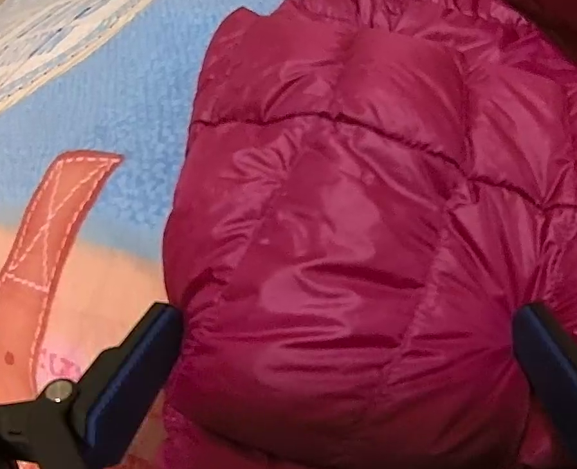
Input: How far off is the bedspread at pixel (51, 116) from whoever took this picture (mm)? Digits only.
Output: 208
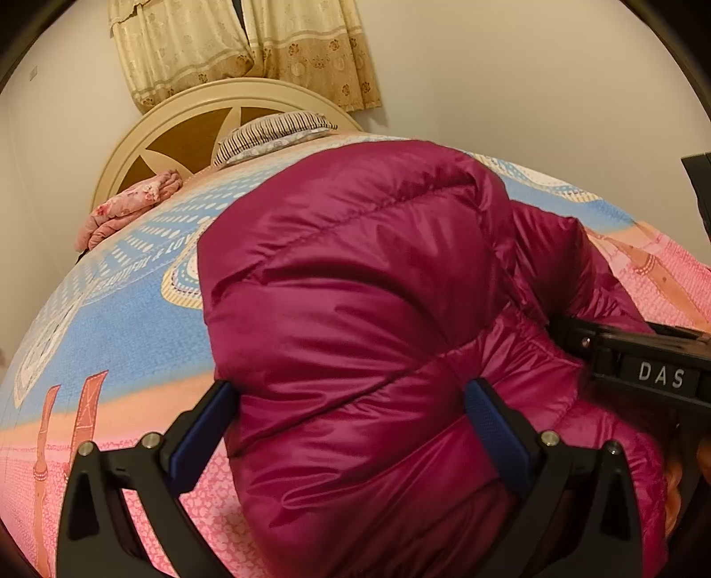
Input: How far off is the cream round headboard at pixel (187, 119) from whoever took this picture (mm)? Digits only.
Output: 1058
